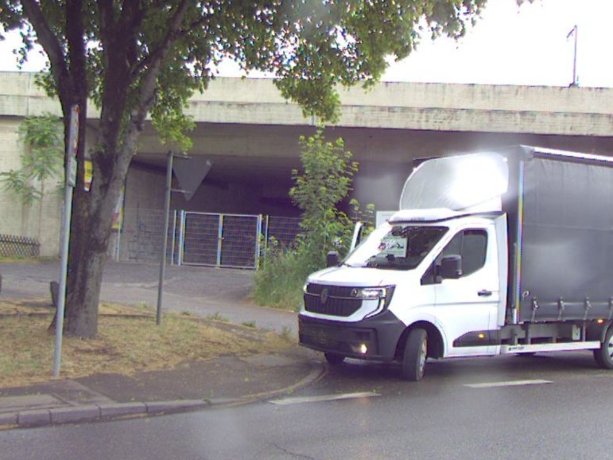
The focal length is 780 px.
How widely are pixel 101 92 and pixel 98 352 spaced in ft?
11.3

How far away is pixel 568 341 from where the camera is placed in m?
12.5

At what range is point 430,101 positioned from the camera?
30359 millimetres

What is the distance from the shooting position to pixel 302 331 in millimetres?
11102

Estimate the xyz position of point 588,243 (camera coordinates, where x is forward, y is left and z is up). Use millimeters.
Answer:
(12657, -4371, -215)

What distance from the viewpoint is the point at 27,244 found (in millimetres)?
31181

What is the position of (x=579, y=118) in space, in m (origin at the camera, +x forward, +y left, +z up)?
(30.09, -10.01, 3.92)

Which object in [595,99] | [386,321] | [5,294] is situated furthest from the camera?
[595,99]

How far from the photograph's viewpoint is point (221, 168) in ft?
133

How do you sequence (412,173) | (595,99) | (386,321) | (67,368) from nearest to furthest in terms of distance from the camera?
(67,368)
(386,321)
(412,173)
(595,99)

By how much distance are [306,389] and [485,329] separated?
3406 mm

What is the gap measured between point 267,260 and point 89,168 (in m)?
11.8

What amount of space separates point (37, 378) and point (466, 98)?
24249 millimetres

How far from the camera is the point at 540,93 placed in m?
30.2

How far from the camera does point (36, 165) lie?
96.8 feet

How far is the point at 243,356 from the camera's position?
1108 cm

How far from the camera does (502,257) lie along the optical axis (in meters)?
11.6

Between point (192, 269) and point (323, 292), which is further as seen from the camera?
point (192, 269)

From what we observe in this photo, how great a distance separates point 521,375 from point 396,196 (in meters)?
3.28

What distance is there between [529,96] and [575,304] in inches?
755

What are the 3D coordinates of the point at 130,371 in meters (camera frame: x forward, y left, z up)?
(9.44, 2.16, -1.67)

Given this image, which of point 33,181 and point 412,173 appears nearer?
point 412,173
